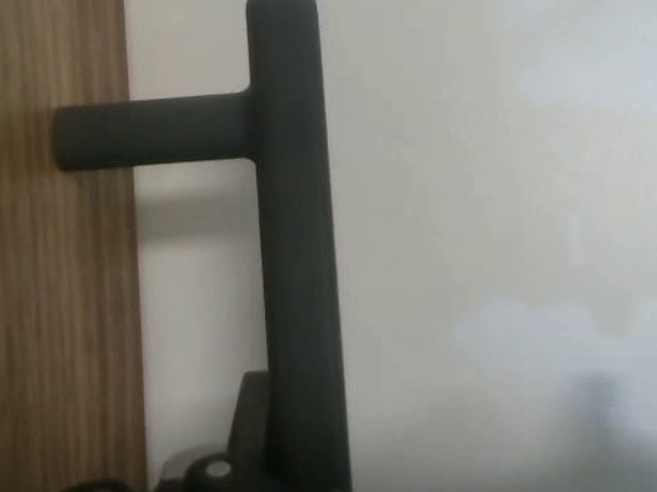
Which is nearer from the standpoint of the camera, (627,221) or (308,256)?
(308,256)

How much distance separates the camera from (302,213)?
0.151 m

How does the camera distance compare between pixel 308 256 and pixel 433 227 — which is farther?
pixel 433 227

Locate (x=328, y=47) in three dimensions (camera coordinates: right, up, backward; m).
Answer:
(0.000, 0.055, -0.243)

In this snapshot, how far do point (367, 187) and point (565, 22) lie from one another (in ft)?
0.226

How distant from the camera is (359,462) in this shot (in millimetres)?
234

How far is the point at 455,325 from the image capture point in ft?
0.771

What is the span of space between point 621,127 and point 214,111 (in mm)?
124

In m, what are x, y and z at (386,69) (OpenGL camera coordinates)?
(0.016, 0.049, -0.242)

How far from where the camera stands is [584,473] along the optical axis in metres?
0.230

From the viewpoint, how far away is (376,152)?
9.45 inches

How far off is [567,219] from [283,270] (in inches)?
4.37

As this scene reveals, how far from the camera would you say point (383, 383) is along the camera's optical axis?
23.5 cm

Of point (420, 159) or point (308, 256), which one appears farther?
point (420, 159)

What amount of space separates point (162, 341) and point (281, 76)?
0.106m

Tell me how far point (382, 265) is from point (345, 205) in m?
0.019

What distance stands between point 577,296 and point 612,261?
0.042 ft

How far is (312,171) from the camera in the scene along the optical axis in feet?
0.499

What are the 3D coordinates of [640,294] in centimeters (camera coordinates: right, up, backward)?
(8.1, -1.3, -23.2)

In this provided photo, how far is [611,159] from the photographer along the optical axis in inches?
9.27

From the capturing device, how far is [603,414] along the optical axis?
0.757 ft
